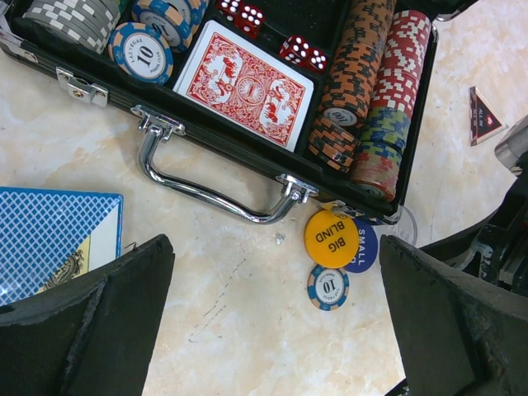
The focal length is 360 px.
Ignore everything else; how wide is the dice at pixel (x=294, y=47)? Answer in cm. roughly 2.1 centimetres
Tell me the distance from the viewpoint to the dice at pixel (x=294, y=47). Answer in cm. roughly 27.3 centimetres
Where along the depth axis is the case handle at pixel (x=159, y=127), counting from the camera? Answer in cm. roughly 21.8 centimetres
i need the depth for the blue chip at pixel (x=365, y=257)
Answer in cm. roughly 31.1 centimetres
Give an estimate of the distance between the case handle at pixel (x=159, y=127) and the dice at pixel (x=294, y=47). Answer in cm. roughly 12.5 centimetres
